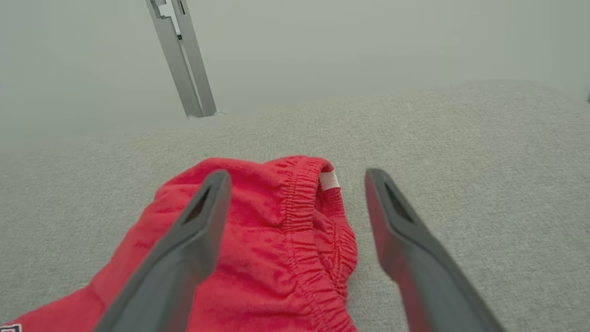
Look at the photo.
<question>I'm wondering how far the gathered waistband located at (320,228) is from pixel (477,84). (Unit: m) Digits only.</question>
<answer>0.38</answer>
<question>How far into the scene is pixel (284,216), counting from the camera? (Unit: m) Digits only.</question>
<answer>0.20</answer>
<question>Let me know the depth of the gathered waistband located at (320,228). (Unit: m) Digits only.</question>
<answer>0.21</answer>
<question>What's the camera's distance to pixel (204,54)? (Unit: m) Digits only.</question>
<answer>0.73</answer>
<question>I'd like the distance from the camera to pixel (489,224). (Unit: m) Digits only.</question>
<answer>0.24</answer>
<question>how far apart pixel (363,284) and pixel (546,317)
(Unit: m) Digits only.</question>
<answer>0.10</answer>
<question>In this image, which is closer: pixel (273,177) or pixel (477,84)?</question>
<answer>pixel (273,177)</answer>
